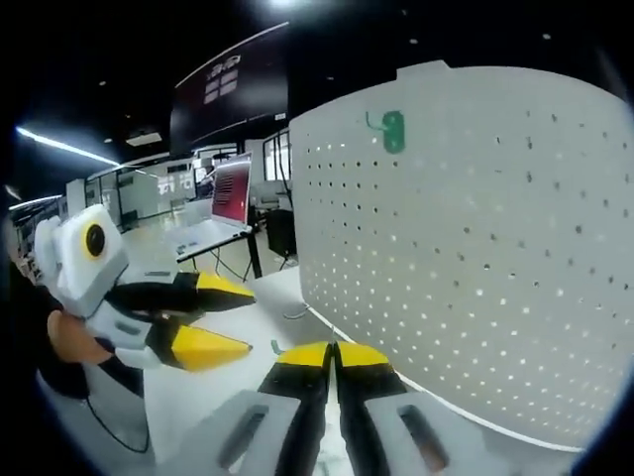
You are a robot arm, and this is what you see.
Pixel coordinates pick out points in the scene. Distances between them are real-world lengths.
The Euclidean distance from the spot at (198, 103) to the spot at (437, 259) measures 33 in.
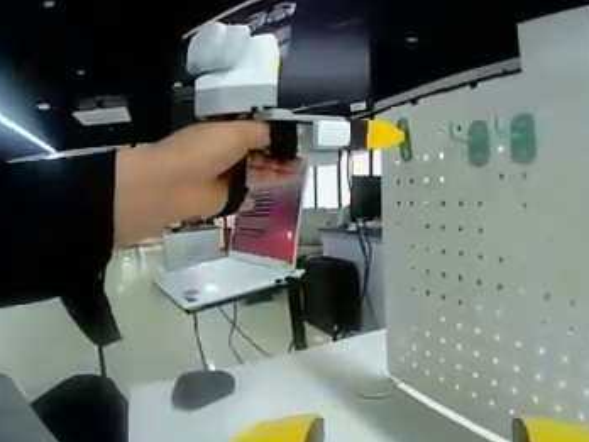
The Euclidean distance from the spot at (522, 44) to the spot at (239, 268) measures 117 in.
